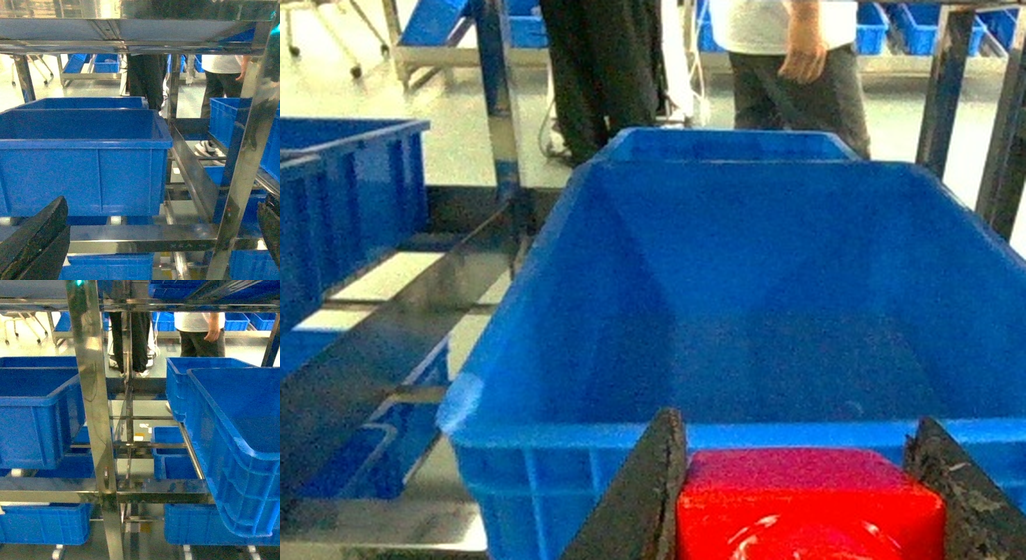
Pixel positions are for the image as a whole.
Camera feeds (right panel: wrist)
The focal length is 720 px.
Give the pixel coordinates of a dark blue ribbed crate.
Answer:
(820,267)

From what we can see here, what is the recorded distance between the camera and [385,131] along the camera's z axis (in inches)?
39.18

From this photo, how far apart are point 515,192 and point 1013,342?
0.855 meters

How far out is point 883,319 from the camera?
0.717 metres

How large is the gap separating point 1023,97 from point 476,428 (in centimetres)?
96.4

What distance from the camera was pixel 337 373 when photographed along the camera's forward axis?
63.5 centimetres

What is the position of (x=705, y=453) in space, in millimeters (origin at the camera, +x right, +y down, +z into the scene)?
(7, 22, 92)

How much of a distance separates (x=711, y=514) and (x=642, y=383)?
0.559 meters

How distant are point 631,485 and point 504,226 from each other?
1.058 metres

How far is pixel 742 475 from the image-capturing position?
0.085 meters

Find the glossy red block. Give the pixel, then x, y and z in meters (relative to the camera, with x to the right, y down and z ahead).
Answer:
(810, 556), at (0.016, 0.028, 0.071)

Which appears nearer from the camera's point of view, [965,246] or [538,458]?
[538,458]

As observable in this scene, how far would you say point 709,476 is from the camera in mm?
84

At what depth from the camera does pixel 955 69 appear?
1.022 metres

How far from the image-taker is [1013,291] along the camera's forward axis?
1.452ft

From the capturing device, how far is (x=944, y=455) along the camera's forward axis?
0.082m

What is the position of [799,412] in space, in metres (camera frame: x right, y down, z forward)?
(0.124, 0.112, 0.598)

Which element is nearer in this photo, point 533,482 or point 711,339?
point 533,482
